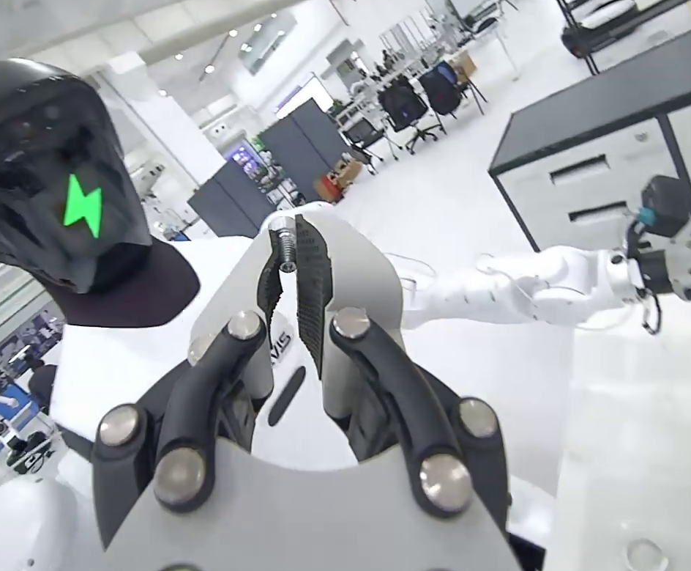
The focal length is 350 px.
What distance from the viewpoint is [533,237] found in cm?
94.4

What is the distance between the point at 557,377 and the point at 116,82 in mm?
5772

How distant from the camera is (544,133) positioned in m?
0.824

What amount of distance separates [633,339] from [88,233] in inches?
32.52

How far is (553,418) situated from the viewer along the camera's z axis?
51.05 inches

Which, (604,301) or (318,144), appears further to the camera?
(318,144)

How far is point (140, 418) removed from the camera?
0.071m

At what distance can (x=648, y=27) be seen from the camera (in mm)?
2395

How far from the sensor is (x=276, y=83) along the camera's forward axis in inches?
228.76

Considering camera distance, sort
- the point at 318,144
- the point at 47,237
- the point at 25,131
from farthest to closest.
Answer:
the point at 318,144, the point at 47,237, the point at 25,131

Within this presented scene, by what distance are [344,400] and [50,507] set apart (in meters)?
0.381

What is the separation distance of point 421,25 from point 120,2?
4.345 metres

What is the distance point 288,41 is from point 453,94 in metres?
4.141

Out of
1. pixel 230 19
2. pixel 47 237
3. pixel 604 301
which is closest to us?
pixel 47 237

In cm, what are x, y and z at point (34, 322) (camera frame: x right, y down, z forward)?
(-430.0, 54.9, 448.2)

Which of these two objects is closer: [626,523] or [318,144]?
[626,523]

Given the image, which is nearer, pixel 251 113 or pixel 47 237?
pixel 47 237

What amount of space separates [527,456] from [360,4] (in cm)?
721.3

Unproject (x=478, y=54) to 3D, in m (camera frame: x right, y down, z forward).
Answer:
(1.638, -2.842, 4.097)

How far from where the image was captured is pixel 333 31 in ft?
18.815

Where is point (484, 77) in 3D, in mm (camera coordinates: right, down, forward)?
(1676, -2518, 4079)

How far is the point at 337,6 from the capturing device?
18.799 feet

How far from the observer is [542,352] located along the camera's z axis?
4.878 feet
